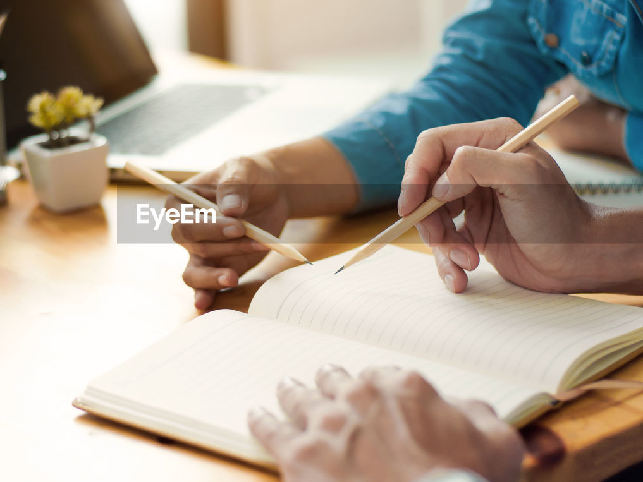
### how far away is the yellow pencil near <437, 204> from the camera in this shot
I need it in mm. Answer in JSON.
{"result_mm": 631}

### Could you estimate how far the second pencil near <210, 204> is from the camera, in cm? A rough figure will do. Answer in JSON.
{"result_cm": 68}

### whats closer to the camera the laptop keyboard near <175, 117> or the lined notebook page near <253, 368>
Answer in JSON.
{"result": "lined notebook page"}

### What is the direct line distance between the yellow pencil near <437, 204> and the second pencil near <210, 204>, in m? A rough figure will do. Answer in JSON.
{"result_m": 0.14}

